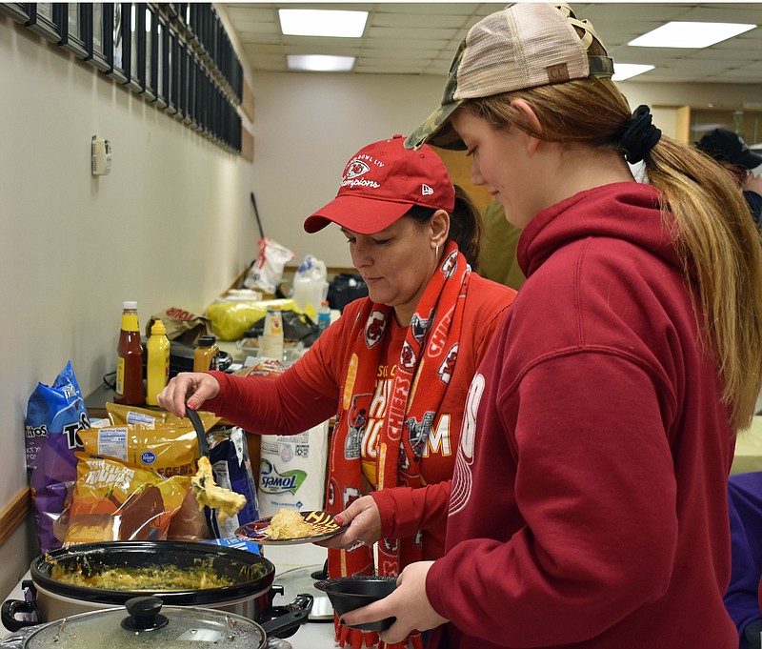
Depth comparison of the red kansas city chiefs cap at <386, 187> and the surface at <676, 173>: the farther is the red kansas city chiefs cap at <386, 187>.
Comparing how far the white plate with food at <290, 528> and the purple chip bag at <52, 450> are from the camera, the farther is the purple chip bag.
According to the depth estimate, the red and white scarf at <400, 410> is 7ft from the camera.
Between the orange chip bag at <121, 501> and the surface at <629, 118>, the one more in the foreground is the surface at <629, 118>.
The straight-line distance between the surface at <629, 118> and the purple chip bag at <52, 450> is 4ft.
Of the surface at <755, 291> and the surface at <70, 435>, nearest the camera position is the surface at <755, 291>.
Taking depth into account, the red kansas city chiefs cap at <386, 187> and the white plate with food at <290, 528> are 2ft apart.
